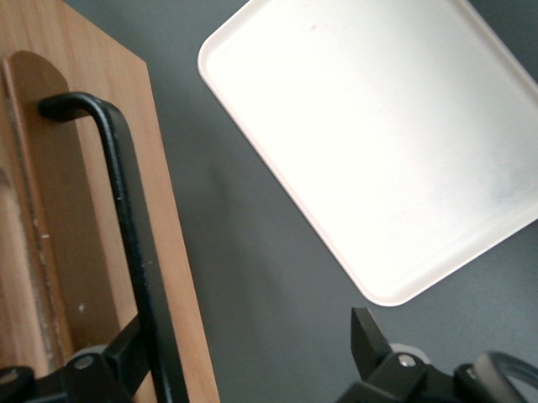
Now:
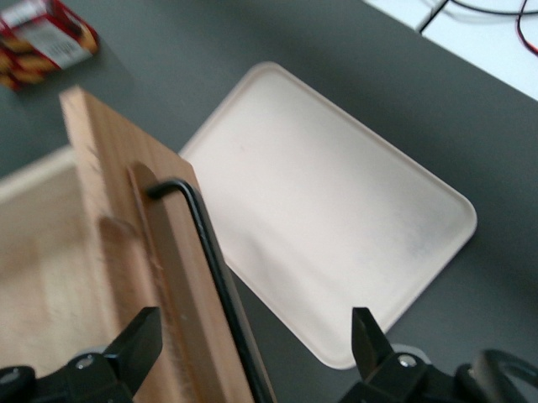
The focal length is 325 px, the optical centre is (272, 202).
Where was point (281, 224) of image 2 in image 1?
[346, 135]
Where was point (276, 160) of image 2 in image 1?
[356, 51]
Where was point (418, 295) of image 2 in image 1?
[488, 247]
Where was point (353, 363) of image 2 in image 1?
[395, 303]
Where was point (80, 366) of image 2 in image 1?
on the gripper
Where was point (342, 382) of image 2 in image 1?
[378, 319]
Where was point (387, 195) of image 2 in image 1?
[487, 125]
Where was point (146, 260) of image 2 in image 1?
moved
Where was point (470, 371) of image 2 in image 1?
on the gripper
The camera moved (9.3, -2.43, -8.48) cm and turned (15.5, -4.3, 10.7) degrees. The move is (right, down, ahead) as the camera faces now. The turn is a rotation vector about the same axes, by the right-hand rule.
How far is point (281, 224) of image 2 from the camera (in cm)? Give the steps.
In image 1: (346, 135)
Lens distortion: small
With the camera's turn undone = (346, 135) rotated by (-15.5, 4.3, -10.7) degrees = (364, 208)
Parallax in x = 364 - 281 = 83 px
Pixels from centre = 364 - 272 = 92 px
Depth = (focal length * move right - pixels from centre * move ahead) / parallax = (325 * 9.3 - 92 * (-8.48)) / 83 = (3022.5 - (-780.16)) / 83 = 3802.66 / 83 = 45.8 cm
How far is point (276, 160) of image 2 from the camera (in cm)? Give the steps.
In image 1: (356, 51)
Lens distortion: small
With the camera's turn undone = (356, 51) rotated by (-15.5, 4.3, -10.7) degrees = (354, 132)
Parallax in x = 354 - 276 = 78 px
Pixels from centre = 354 - 272 = 82 px
Depth = (focal length * move right - pixels from centre * move ahead) / parallax = (325 * 9.3 - 82 * (-8.48)) / 78 = (3022.5 - (-695.36)) / 78 = 3717.86 / 78 = 47.7 cm
